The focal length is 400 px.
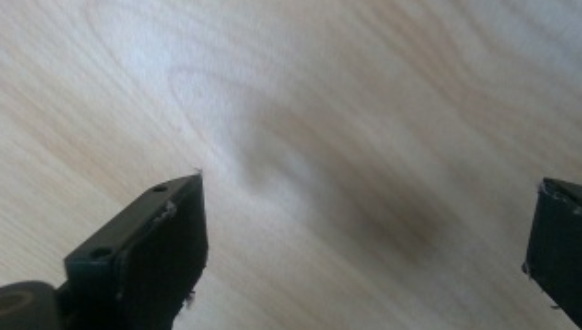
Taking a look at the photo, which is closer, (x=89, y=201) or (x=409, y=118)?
(x=409, y=118)

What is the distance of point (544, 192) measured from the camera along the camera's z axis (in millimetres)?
84

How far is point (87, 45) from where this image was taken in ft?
0.404

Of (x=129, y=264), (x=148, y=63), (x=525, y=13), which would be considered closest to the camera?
(x=129, y=264)

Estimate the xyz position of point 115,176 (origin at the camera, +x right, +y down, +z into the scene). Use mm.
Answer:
(-56, 4, 133)

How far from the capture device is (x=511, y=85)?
0.106 meters

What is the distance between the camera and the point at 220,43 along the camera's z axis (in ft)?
0.382

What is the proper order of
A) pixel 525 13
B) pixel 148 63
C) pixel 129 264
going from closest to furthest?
pixel 129 264 → pixel 525 13 → pixel 148 63

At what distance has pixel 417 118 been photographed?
0.113 meters

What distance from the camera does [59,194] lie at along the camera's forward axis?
0.138 m

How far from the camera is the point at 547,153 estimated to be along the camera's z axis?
0.109 meters

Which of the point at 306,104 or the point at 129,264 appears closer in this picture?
the point at 129,264

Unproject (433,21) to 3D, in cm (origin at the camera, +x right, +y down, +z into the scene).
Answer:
(3.8, -3.9, 10.5)

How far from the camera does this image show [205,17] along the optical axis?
0.378ft

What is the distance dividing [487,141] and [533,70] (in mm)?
22

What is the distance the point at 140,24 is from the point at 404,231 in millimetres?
98

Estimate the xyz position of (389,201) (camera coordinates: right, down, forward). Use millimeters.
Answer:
(30, 11, 120)

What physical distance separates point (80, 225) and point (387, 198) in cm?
10.3

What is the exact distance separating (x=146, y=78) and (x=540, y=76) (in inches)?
4.41

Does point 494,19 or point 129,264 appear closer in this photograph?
point 129,264

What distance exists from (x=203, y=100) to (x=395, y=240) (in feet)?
0.237

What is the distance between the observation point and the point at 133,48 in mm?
121

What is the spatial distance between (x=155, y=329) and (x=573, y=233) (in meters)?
0.083
